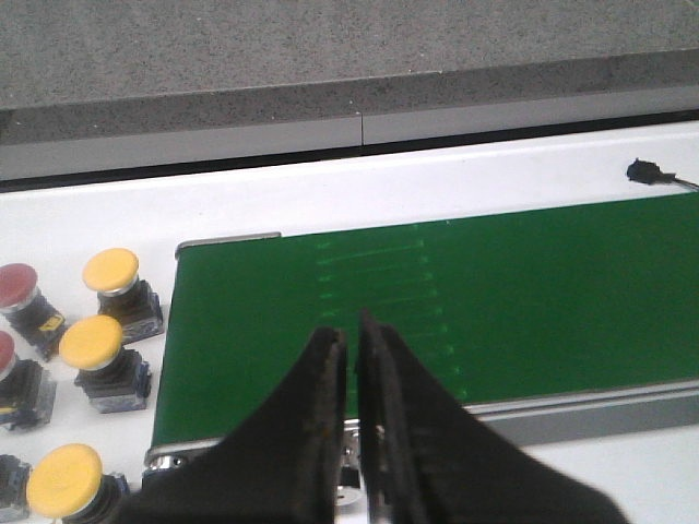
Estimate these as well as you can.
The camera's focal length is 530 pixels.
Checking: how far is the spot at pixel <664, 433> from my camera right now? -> 36.5 centimetres.
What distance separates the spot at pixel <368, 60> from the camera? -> 52.3 centimetres.
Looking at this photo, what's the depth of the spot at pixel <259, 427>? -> 7.6 centimetres.
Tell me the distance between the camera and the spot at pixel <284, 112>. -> 52.3 centimetres.
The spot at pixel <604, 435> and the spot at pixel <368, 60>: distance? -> 37.7 centimetres.
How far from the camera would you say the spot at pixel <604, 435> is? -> 36.0 centimetres.
